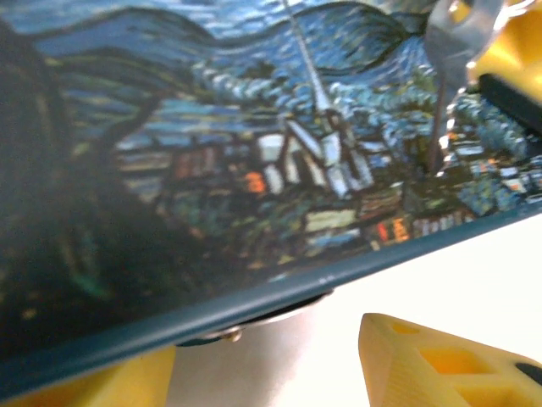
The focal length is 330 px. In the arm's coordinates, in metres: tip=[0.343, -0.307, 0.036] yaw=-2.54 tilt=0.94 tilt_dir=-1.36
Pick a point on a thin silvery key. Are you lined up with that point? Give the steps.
Thin silvery key: at (456, 44)
Where the gripper would land if lowered straight down: (239, 329)
Gap right in the image ≈ 0.009 m
Gap up in the image ≈ 0.050 m
Image right, in the arm's axes = (cos(yaw), sin(yaw)) = (cos(-2.54), sin(-2.54)) = (-0.824, -0.566)
Image up, in the arm's axes = (-sin(yaw), cos(yaw)) = (0.566, -0.824)
Move = gap right · image right + gap up · image up = 0.009 · (-0.824, -0.566) + 0.050 · (0.566, -0.824) = (0.021, -0.046) m
Goal = tip + move = (0.343, -0.307) + (0.021, -0.046) = (0.364, -0.353) m
Length of the move = √(0.021² + (-0.046)²) = 0.051 m
Lined up (within 0.02 m)? 0.051 ≥ 0.02, so no
